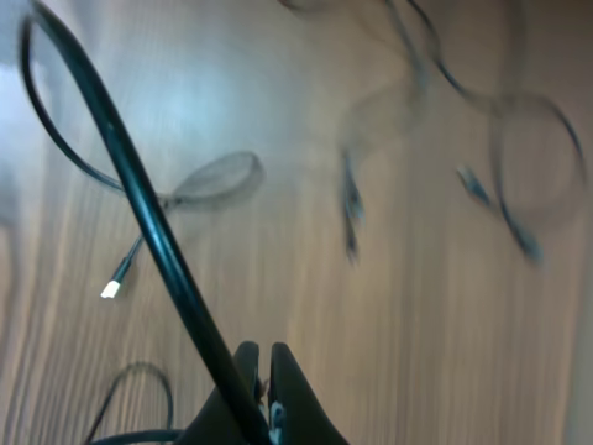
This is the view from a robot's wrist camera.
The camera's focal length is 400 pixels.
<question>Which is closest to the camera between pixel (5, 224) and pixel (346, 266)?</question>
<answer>pixel (5, 224)</answer>
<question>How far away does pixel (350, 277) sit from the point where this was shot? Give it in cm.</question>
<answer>40.1</answer>
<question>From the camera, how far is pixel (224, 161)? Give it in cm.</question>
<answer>35.3</answer>
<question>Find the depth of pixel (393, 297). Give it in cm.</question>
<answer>42.0</answer>
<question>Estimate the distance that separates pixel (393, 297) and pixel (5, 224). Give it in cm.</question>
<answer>35.7</answer>
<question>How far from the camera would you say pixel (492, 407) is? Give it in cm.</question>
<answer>47.2</answer>
